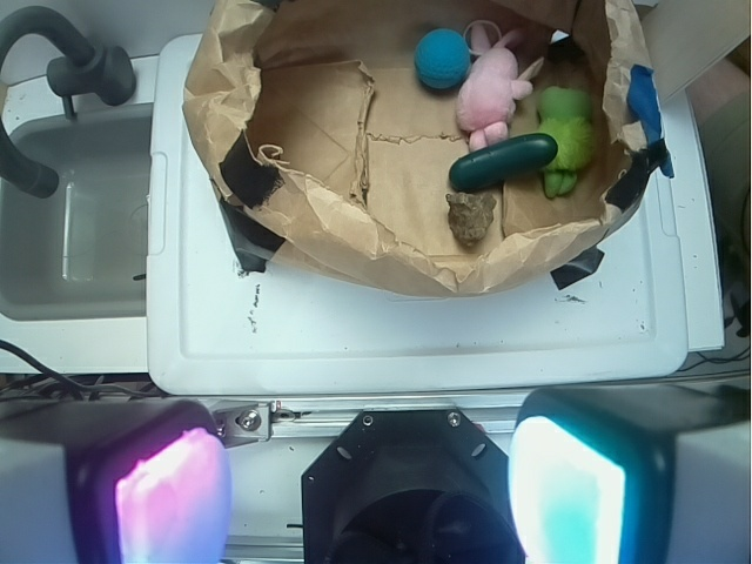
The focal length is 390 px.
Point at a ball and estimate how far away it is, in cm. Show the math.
Pixel: (443, 56)
Edge pixels: (442, 28), (442, 91)
Size in pixels = 91 - 28 = 63 px
Physical size ≈ 4.2 cm
Depth = focal length · physical size / size in pixels = 390 · 4.2 / 63 = 26.0 cm
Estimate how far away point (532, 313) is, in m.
0.281
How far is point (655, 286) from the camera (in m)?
0.279
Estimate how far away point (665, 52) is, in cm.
26.7
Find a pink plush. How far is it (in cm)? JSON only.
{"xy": [491, 88], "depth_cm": 25.9}
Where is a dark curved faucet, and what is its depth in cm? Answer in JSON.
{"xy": [59, 64], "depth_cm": 28.3}
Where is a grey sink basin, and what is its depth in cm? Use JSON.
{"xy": [72, 223], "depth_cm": 37.8}
